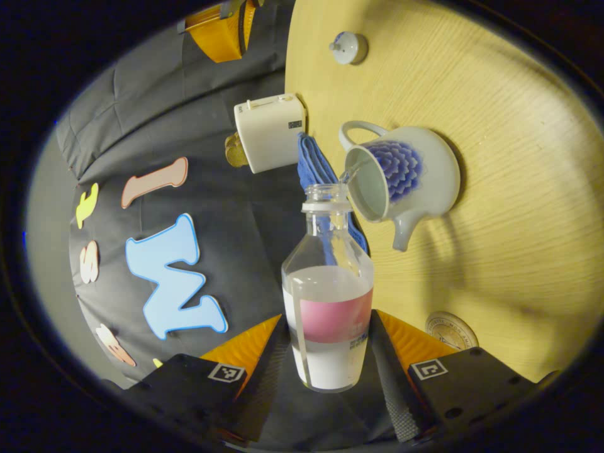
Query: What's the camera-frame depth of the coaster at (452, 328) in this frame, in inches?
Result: about 6 inches
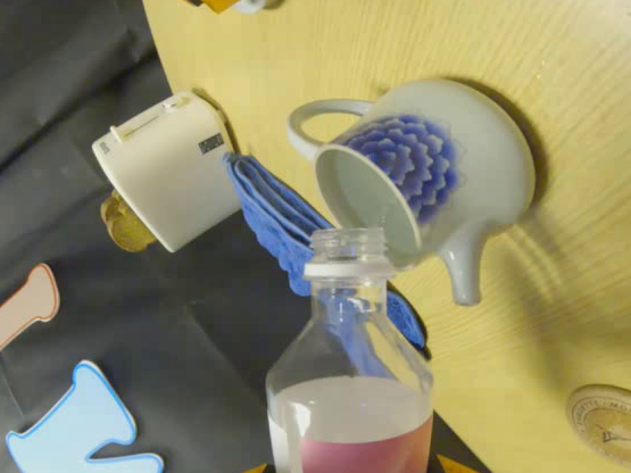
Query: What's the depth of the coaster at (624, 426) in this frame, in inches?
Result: about 5 inches
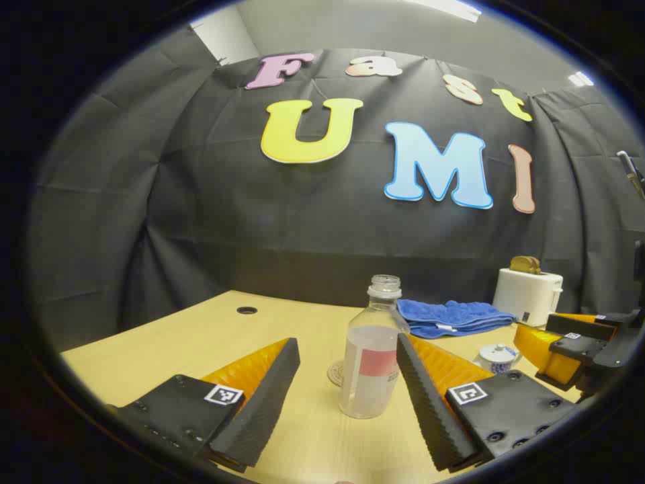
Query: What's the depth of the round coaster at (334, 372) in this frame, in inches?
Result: about 11 inches
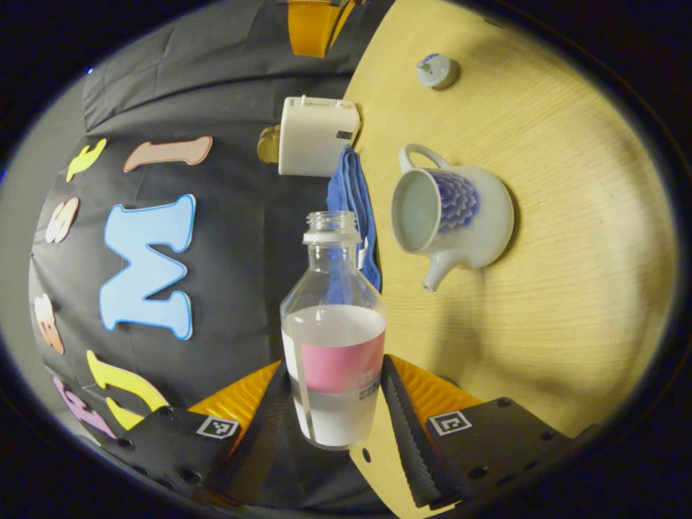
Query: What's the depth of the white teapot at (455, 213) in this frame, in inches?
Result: about 5 inches
